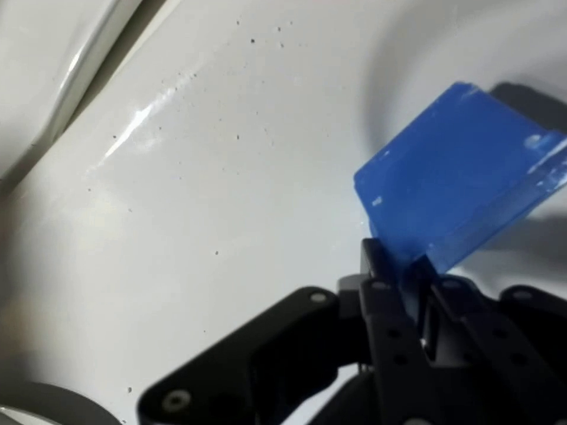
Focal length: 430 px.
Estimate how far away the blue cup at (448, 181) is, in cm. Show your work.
Physical span: about 6.6 cm
Opposite edges: (377, 237), (529, 119)
Apparent span = sqrt((529 - 377)^2 + (237 - 119)^2) = 192 px
Distance = focal length * physical span / apparent span = 430 * 6.6 / 192 = 14.8 cm
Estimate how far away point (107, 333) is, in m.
0.254
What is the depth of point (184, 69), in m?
0.204
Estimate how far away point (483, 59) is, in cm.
18.7
